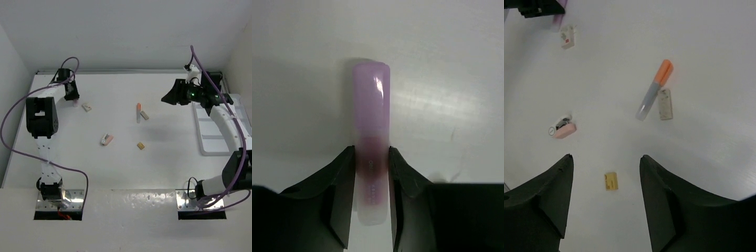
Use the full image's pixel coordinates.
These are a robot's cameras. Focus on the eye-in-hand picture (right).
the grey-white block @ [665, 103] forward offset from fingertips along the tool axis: 0.189 m
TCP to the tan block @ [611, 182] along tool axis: 0.103 m
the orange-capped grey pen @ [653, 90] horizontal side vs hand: Right
